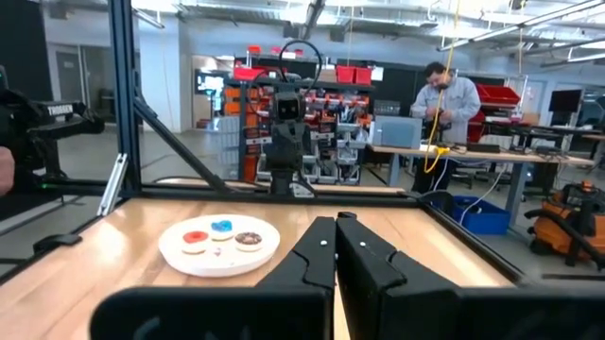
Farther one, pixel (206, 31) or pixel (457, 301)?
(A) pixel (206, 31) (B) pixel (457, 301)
A
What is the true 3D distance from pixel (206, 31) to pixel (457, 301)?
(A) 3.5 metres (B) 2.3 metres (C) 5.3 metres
C
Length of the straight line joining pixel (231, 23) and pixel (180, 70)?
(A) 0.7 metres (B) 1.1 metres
B
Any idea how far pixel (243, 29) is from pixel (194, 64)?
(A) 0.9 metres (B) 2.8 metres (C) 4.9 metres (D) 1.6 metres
A
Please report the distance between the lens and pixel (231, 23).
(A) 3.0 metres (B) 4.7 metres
B
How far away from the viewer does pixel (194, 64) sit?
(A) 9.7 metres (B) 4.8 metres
B
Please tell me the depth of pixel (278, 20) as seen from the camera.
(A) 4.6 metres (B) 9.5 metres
A
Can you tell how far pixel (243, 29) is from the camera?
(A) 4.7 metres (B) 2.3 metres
A
